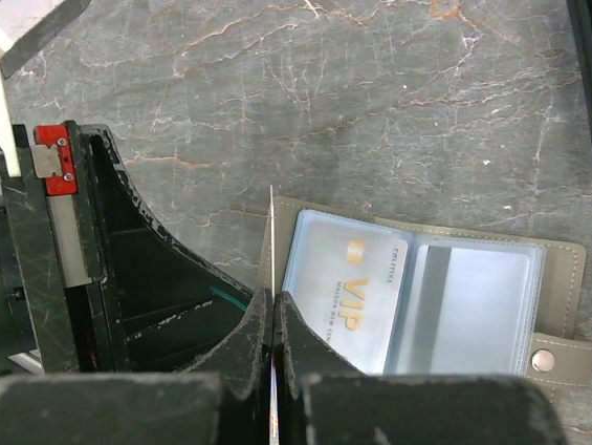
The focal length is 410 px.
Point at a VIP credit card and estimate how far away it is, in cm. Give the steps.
Position in the image: (345, 272)
Edges: (285, 278), (397, 304)
Apparent size = √((397 - 285)² + (304 - 278)²) = 115 px
Real size ≈ 6.0 cm
Depth = focal length × real size / apparent size = 410 × 6.0 / 115 = 21.4 cm
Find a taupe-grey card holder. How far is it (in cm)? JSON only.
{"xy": [561, 361], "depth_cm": 17.9}
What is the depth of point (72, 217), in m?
0.126
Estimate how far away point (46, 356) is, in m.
0.126
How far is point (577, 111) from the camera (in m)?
0.200
